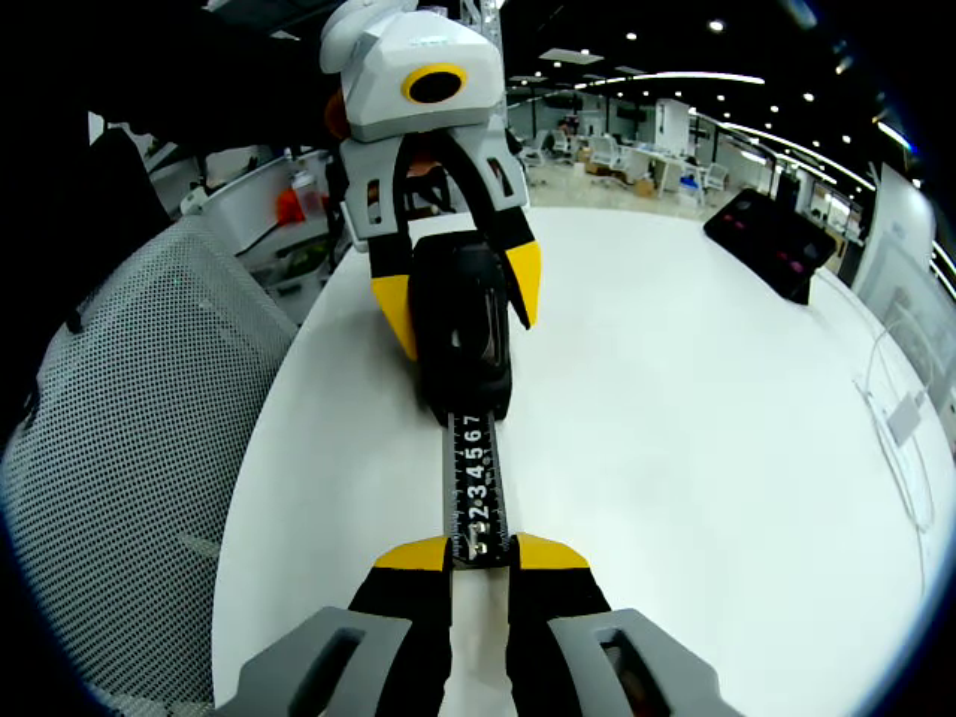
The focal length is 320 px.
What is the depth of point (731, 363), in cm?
19.0
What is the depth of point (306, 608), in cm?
10.3
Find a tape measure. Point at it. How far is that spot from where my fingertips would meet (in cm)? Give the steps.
Where the fingertips would meet: pixel (490, 525), depth ≈ 12.5 cm
Tape measure: pixel (472, 469), depth ≈ 14.1 cm
Ahead = object depth - fingertip depth = 14.1 - 12.5 = 1.6 cm
Right of the fingertips ≈ -0.8 cm
Down from the fingertips ≈ -2.1 cm
Distance = √(ahead² + right² + down²) = √(1.6² + (-0.8)² + (-2.1)²) = 2.8 cm
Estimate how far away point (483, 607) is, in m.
0.11
